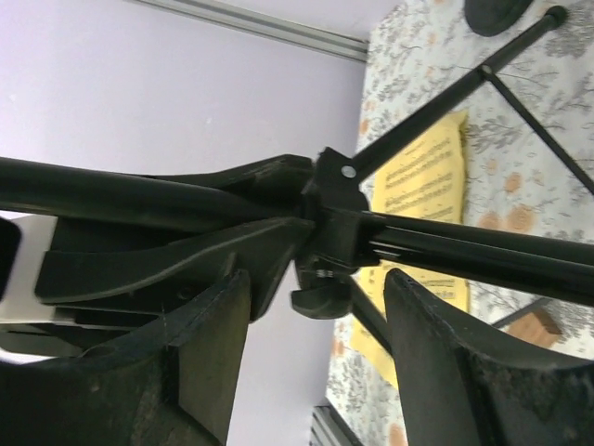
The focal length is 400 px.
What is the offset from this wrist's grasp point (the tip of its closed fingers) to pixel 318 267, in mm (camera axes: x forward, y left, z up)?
(18, -2, 2)

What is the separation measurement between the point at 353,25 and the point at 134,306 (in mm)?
710

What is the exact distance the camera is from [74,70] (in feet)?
2.226

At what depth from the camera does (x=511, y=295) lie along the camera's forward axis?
35.8 centimetres

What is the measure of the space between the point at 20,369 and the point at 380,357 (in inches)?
22.88

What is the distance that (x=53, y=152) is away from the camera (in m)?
0.671

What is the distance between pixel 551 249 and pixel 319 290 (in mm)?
100

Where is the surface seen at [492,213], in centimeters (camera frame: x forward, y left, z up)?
(39.7, -19.9, 1.0)

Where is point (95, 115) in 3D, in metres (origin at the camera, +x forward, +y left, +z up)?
(0.687, 0.336, 0.179)

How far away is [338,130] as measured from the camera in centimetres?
80.5

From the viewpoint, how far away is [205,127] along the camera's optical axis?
736 millimetres

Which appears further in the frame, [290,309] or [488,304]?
[290,309]

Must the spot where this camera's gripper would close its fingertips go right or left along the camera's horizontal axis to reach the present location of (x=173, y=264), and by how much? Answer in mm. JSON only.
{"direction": "left", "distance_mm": 57}

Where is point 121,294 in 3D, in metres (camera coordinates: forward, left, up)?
(0.183, 0.079, -0.032)

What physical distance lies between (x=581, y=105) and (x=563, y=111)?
0.051 feet

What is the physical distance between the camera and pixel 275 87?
0.769 metres

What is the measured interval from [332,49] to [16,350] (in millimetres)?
715

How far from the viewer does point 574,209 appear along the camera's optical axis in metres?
0.309

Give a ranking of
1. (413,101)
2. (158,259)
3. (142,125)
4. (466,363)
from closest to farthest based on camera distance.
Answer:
(466,363) < (158,259) < (413,101) < (142,125)

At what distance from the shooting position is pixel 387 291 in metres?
0.141

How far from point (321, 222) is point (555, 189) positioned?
0.266 meters

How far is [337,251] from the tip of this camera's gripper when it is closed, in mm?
18

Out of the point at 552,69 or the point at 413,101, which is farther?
the point at 413,101

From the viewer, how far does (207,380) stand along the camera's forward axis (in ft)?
0.309

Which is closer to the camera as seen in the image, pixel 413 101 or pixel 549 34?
pixel 549 34

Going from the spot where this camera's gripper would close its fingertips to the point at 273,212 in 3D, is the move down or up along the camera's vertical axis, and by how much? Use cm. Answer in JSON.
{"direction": "up", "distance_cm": 2.5}

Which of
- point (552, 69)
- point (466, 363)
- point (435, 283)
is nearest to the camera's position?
point (466, 363)
